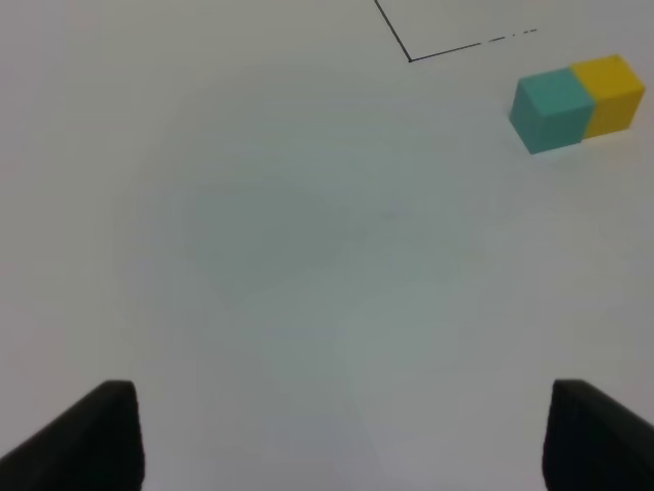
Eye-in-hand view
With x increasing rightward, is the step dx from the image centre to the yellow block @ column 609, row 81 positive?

yes

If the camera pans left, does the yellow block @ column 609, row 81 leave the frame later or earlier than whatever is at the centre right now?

earlier

